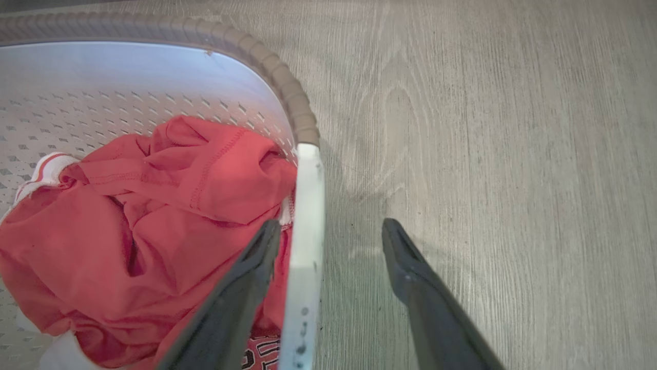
depth of point (317, 27)
In millimetres, please. Answer in JSON.
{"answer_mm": 286}
depth of point (128, 262)
In millimetres, please. Answer in JSON.
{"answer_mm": 177}
depth of point (97, 86)
In millimetres, please. Answer in JSON.
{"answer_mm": 153}
depth of point (142, 247)
In millimetres, please. Answer in JSON.
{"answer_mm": 173}
